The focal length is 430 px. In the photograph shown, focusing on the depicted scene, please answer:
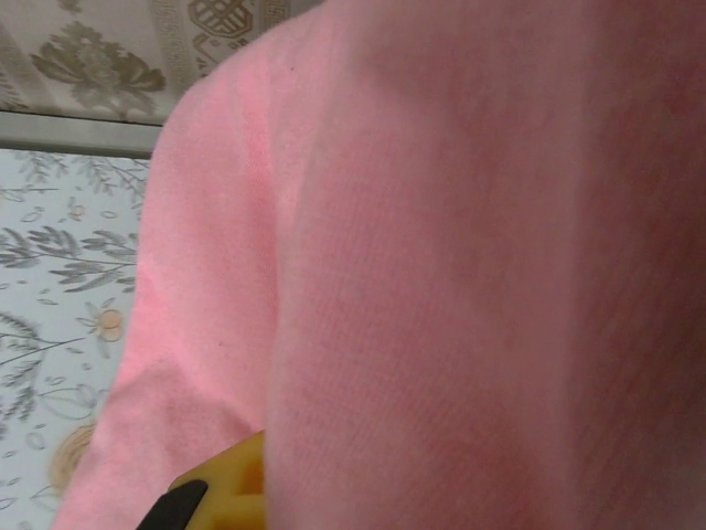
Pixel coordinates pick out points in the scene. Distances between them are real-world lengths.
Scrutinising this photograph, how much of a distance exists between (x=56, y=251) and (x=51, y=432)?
9.5cm

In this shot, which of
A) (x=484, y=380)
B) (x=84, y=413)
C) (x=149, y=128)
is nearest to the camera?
(x=484, y=380)

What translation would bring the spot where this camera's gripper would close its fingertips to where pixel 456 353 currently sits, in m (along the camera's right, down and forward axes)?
(0.013, -0.023, -0.032)

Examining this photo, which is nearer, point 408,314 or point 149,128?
point 408,314

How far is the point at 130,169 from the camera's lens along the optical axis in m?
0.258

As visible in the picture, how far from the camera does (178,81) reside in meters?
0.253

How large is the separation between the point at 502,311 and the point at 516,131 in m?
0.026

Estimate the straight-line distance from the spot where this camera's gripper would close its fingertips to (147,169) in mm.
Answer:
230

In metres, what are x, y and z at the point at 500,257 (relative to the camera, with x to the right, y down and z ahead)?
(0.021, -0.001, 0.063)

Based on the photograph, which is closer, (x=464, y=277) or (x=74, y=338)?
(x=464, y=277)

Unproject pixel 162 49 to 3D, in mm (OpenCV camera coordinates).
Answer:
(-104, -116, 229)

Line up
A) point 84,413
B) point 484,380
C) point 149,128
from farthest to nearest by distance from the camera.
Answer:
1. point 149,128
2. point 84,413
3. point 484,380

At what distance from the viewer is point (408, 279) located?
6.4 centimetres

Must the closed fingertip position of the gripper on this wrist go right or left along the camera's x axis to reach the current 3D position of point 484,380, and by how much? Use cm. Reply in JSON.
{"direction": "right", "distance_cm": 1.7}

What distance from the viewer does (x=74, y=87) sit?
0.255 meters

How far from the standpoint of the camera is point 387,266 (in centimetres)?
6.5

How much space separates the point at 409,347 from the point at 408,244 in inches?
0.60

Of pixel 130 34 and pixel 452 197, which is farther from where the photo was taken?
pixel 130 34

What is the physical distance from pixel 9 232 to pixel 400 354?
262mm

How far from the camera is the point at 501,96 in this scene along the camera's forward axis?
6.4 cm

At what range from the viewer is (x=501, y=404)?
2.37 inches

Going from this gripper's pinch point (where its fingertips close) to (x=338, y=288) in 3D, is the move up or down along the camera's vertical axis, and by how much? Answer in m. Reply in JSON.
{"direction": "up", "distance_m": 0.032}

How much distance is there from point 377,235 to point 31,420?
0.764ft

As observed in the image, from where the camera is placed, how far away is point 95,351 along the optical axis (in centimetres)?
22.5

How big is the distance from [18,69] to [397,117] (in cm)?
27.7

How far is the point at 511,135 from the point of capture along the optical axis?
63mm

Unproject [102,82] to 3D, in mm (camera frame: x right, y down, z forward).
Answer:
(-150, -108, 251)
